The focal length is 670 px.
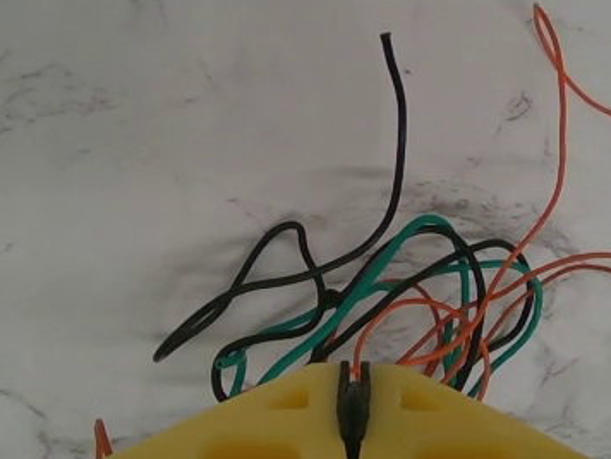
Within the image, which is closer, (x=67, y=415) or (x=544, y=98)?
(x=67, y=415)

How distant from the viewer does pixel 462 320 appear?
24.5cm

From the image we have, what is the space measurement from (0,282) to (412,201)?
14.4cm

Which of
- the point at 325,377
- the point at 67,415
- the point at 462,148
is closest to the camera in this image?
the point at 325,377

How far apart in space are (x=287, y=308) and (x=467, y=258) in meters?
0.068

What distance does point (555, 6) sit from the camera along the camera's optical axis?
25.7cm

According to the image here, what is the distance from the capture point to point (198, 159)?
9.33 inches

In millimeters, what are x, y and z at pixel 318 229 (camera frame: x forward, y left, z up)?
(242, -5, 0)

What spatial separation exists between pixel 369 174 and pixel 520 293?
74mm

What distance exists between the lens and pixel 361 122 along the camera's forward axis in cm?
24.5

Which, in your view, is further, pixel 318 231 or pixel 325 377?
pixel 318 231

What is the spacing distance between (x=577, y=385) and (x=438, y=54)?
0.138 metres

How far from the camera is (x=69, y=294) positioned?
230 millimetres

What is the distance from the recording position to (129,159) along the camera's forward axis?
234mm

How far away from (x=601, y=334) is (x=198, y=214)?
16.1 centimetres

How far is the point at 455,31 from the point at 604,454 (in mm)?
173

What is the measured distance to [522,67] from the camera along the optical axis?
0.255 metres

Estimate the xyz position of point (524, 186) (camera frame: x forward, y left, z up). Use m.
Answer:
(0.254, -0.085, 0.017)

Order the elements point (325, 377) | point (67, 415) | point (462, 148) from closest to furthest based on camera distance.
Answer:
point (325, 377) < point (67, 415) < point (462, 148)

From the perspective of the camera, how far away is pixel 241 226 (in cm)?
23.9

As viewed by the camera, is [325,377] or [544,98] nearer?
[325,377]

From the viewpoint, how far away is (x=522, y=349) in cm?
25.2

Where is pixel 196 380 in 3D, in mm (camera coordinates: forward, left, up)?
(235, 37, -52)
